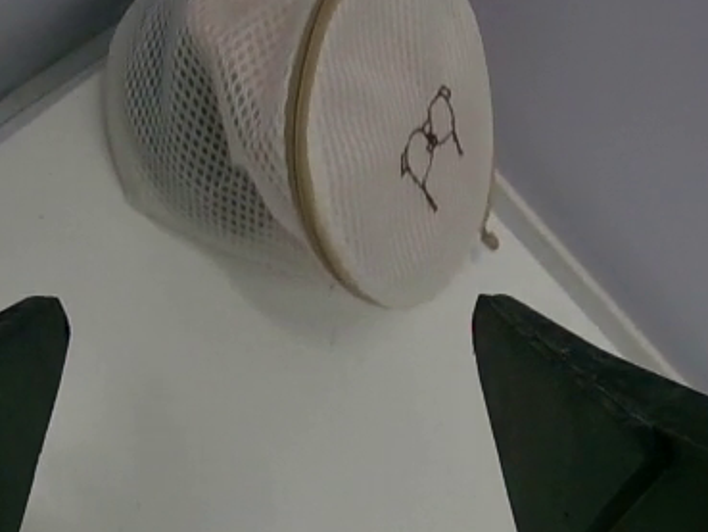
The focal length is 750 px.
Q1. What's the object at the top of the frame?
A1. It's a white mesh laundry bag with a zip around its end.

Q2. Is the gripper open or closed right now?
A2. The gripper is open, with its two fingers far apart.

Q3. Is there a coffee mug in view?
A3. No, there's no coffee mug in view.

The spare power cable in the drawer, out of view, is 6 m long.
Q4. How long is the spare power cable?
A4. The spare power cable is 6 m long.

Q5. what depth is the spot at (386, 8) at
Reply in plain English.
A5. The spot at (386, 8) is at a depth of 300mm.

Q6. Judging by depth only, is the spot at (123, 241) nearer to the viewer than the laundry bag at (311, 125)? (Y/N)
A6. N.

Q7. distance the spot at (317, 4) and the laundry bag at (311, 125)
Reply in plain English.
A7. As the crow flies, the spot at (317, 4) to the laundry bag at (311, 125) is 46mm.

Q8. Which is closer: the spot at (342, 208), the spot at (131, 356)? Reply in plain English.
A8. Of the spot at (342, 208) and the spot at (131, 356), the lower depth value goes to the spot at (342, 208).

